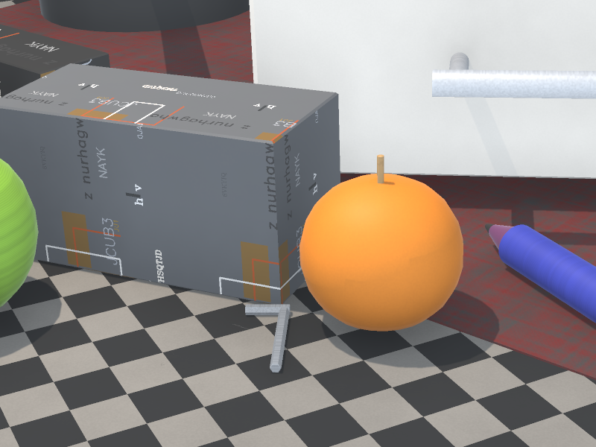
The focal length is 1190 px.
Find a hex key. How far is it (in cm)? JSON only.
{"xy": [280, 329], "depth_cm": 43.8}
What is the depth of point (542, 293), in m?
0.462
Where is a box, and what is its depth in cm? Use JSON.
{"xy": [173, 175], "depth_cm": 45.6}
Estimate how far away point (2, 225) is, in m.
0.431
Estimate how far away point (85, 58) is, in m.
0.644
